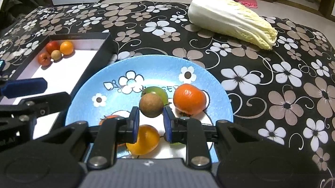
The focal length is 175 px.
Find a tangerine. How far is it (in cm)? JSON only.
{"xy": [189, 98], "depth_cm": 19.9}
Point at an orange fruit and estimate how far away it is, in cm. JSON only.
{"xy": [147, 140], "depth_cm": 17.2}
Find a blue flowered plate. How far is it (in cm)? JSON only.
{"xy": [199, 74], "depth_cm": 24.2}
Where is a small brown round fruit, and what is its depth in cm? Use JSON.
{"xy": [151, 105], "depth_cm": 14.3}
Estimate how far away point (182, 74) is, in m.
0.259
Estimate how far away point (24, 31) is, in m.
0.521
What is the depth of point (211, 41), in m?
0.347
